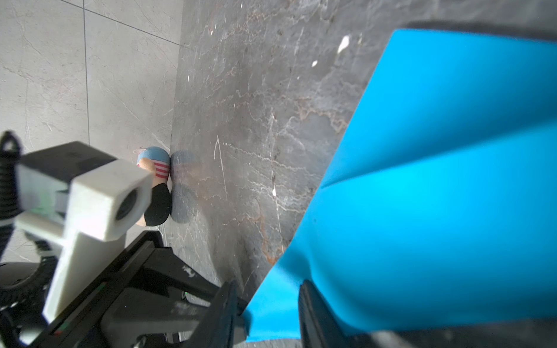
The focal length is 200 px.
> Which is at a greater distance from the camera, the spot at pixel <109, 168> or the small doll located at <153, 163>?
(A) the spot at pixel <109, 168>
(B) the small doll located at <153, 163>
B
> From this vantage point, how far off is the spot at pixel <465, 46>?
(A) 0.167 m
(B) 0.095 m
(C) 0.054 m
C
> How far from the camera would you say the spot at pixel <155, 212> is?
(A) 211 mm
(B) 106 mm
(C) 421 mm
C
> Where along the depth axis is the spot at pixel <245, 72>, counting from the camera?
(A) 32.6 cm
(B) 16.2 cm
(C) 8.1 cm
B
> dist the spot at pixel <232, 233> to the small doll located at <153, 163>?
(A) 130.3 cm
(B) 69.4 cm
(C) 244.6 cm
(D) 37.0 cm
D
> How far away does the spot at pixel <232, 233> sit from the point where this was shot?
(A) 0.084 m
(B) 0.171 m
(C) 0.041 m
B
